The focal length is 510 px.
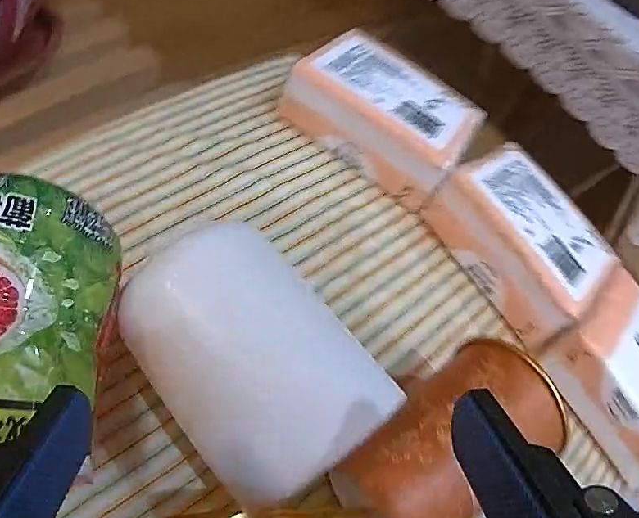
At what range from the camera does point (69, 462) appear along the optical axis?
0.296 feet

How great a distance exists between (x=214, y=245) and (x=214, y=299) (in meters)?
0.021

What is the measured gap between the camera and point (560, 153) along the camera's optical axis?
1303 millimetres

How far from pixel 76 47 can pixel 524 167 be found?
34.7 cm

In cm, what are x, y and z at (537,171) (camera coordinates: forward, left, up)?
(31.0, -14.5, 5.7)

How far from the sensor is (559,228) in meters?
0.282

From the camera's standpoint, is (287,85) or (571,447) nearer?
(571,447)

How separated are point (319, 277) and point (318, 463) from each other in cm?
13.2

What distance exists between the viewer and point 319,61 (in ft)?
0.974

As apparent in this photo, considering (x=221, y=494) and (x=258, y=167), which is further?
(x=258, y=167)

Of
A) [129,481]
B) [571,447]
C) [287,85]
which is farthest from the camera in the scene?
[287,85]

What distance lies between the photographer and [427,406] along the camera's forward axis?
0.186 metres

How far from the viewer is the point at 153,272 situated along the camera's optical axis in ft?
0.561

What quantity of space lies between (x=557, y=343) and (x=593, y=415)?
1.98 inches

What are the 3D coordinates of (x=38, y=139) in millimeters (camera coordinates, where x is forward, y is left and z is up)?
(291, 185, 80)

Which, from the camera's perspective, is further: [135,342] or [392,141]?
[392,141]

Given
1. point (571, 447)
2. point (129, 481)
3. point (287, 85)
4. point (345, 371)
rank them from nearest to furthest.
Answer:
point (345, 371) < point (129, 481) < point (571, 447) < point (287, 85)

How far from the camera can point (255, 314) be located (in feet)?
0.549

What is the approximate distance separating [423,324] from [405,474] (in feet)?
0.375

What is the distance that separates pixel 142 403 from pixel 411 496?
12.0 centimetres

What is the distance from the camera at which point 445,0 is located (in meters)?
0.880

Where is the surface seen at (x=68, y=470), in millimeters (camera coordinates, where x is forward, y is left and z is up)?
(90, 51, -45)

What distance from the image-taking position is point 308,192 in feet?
0.976
